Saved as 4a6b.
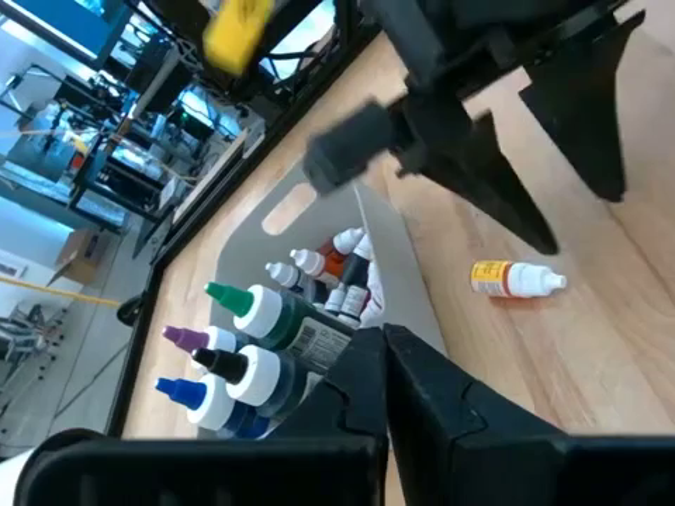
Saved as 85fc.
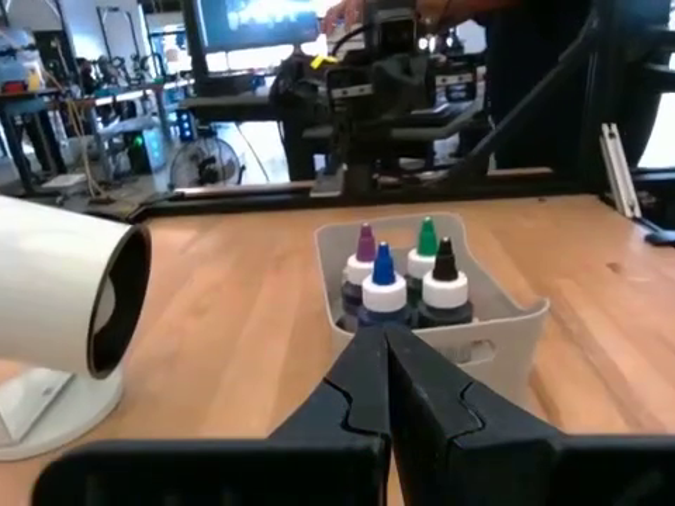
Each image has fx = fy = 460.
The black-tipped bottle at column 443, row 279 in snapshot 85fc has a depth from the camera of 29 cm.
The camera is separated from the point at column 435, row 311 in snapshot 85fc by 29 cm.
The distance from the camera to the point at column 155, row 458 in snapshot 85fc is 3 cm.
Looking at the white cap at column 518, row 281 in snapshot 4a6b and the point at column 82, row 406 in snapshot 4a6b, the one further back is the point at column 82, row 406 in snapshot 4a6b.
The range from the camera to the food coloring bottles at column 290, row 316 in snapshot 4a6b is 25 cm.
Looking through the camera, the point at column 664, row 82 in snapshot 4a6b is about 23 cm away.
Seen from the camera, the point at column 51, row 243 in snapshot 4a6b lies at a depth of 447 cm.
